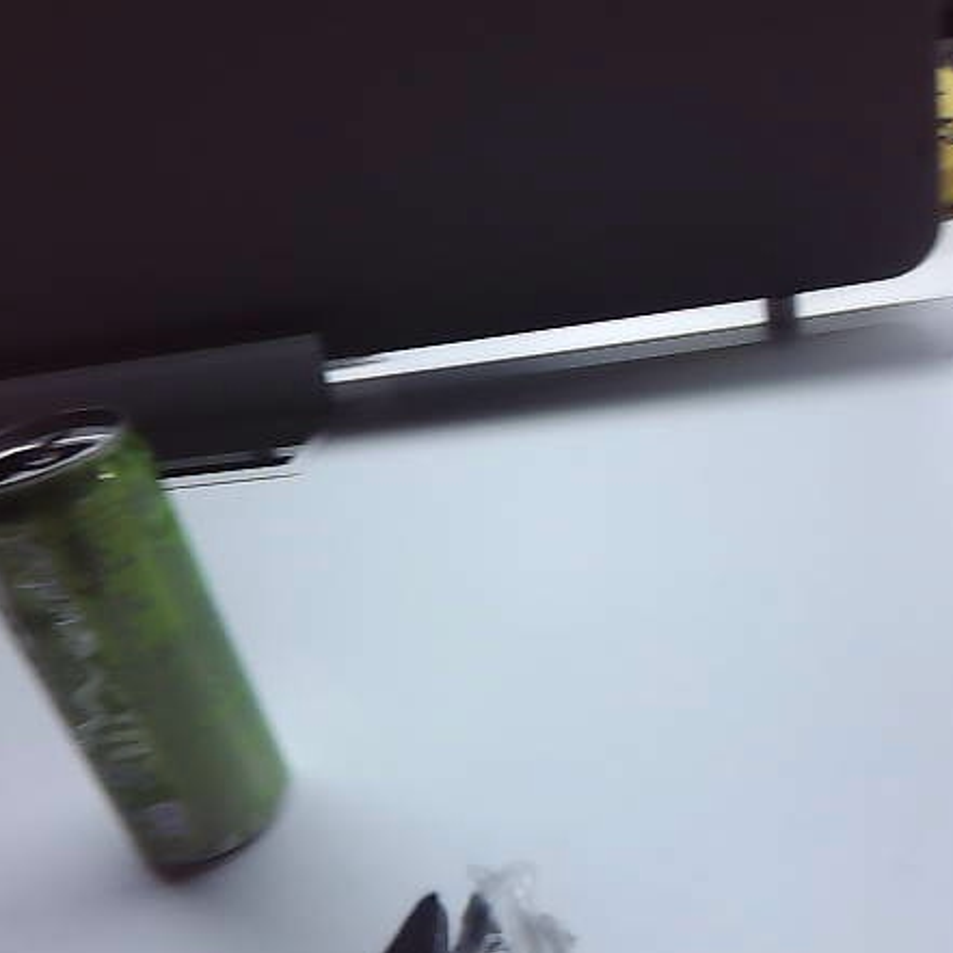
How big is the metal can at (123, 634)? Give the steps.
Actual span ≈ 15.0 cm
Edges: (19, 426), (230, 847)
Span in the image = √((230 - 19)² + (847 - 426)²) = 471 px
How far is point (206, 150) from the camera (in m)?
0.64
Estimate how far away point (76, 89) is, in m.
0.64
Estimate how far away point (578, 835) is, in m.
0.31
